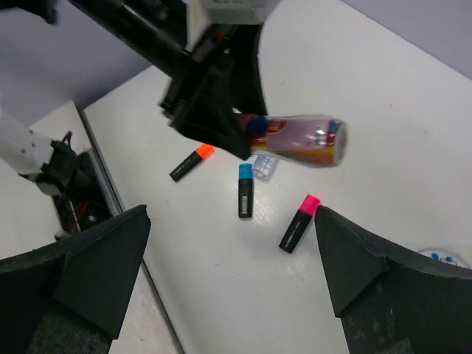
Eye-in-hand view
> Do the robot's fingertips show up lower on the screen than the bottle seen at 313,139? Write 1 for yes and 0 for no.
1
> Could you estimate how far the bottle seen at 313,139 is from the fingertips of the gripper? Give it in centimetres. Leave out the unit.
13.2
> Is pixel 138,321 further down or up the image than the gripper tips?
down
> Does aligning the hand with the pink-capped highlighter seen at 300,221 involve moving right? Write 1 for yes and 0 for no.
1
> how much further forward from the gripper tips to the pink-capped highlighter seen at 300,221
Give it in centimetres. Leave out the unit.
17.1
